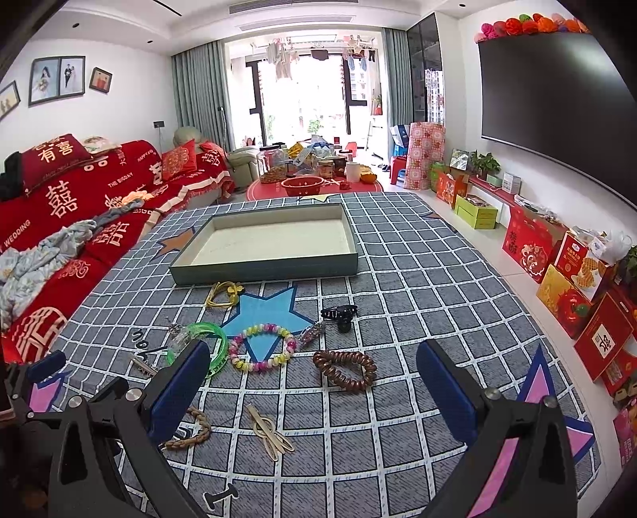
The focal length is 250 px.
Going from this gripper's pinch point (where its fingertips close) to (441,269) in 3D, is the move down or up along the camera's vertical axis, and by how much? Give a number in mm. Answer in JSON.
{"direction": "up", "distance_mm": 41}

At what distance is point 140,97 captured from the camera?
5.732ft

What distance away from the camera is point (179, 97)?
2477mm

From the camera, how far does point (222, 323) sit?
281 mm

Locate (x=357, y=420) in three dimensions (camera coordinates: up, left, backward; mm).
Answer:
(-122, -38, -174)

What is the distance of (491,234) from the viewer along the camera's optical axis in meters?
1.556

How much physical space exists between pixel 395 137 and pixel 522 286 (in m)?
2.534

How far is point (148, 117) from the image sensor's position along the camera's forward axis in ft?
6.524

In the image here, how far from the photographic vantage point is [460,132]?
6.627 ft

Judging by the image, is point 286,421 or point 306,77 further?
point 306,77

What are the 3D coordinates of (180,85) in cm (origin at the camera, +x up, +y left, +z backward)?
(268.7, 188.8, -236.7)

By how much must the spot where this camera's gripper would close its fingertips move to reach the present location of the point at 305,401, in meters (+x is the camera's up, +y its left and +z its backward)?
(-0.077, 0.007, -0.066)

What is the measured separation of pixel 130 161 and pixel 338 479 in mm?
2420

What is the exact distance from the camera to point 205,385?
0.210 metres

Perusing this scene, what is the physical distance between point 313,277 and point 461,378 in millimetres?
281

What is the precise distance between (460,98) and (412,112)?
987mm

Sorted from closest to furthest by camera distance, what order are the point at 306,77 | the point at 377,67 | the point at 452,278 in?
1. the point at 452,278
2. the point at 377,67
3. the point at 306,77

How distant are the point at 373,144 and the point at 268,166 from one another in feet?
11.218

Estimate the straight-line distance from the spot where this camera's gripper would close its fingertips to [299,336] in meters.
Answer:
0.134

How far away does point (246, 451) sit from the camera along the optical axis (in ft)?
0.508

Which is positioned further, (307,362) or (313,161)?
(313,161)

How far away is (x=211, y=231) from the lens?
49.9 cm

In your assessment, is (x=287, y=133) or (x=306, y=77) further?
(x=287, y=133)

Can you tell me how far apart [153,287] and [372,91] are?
487.3 centimetres

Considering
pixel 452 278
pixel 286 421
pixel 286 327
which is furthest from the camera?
pixel 452 278

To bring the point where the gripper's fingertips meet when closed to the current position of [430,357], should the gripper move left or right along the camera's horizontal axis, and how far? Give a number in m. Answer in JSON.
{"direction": "right", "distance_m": 0.049}

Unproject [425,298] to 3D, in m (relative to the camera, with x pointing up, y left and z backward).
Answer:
(-0.033, -0.146, -0.289)
